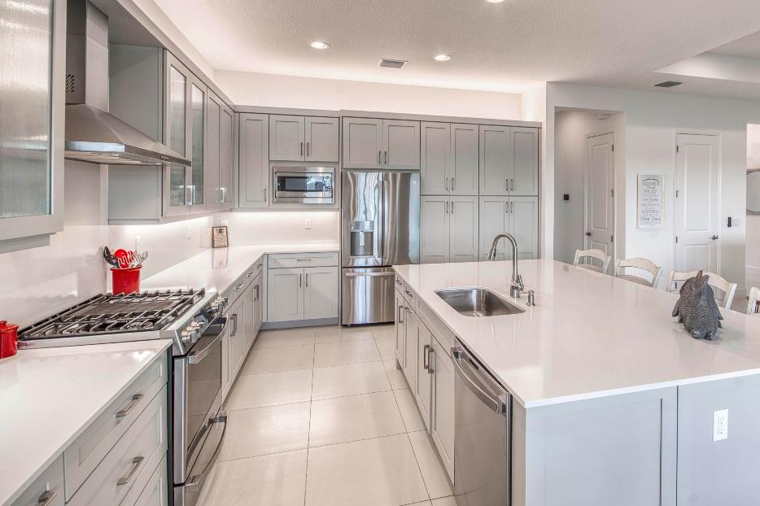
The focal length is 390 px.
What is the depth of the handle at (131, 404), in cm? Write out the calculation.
Opposite edges: (140, 393), (116, 419)
Actual size: about 11.8 cm
Size in the image = sqrt((140 - 116)^2 + (419 - 393)^2) = 35 px
Depth = focal length * actual size / size in the image = 390 * 11.8 / 35 = 131.5 cm
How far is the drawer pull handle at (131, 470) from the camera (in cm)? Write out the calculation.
Opposite edges: (141, 455), (120, 486)
Actual size: about 12.3 cm
Size in the image = sqrt((141 - 120)^2 + (486 - 455)^2) = 37 px
Depth = focal length * actual size / size in the image = 390 * 12.3 / 37 = 129.6 cm
